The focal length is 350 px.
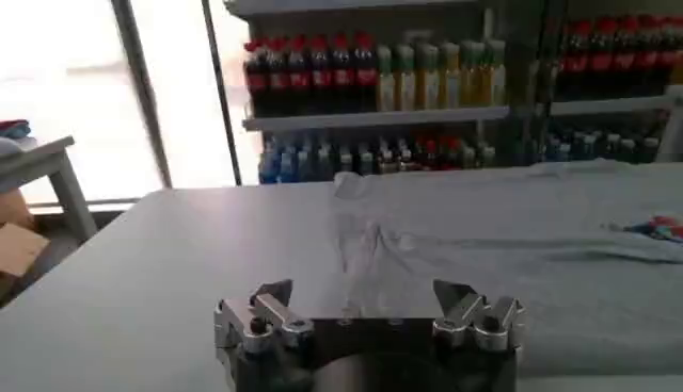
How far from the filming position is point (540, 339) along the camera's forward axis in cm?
22.0

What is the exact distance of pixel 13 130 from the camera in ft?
2.82

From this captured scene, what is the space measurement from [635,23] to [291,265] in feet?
4.75

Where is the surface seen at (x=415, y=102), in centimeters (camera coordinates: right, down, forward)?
(24.5, -32.7, 117.7)

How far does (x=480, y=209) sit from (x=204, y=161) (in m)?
1.83

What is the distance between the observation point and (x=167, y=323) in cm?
25.2

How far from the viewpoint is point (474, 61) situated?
1121 mm

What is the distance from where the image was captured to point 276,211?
0.41 meters

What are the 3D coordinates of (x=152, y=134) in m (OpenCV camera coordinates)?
(-1.000, -0.346, 1.839)

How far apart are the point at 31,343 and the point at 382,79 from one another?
1.08 metres

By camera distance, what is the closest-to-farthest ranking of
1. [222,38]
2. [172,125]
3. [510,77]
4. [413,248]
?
[413,248] < [510,77] < [222,38] < [172,125]

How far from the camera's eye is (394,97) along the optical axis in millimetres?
1167

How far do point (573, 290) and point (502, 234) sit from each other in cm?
8.2

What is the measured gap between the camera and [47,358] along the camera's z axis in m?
0.23

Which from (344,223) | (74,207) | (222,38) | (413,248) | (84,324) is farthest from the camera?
(222,38)

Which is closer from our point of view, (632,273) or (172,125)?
(632,273)

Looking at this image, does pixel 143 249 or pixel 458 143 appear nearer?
pixel 143 249

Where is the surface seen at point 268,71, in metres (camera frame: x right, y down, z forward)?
(-0.239, -0.416, 1.134)

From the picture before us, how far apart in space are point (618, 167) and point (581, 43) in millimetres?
894

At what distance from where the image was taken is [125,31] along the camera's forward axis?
1.64 m

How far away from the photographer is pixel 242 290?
28.0cm

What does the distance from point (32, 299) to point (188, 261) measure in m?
0.12

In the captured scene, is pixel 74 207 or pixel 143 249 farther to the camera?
pixel 74 207
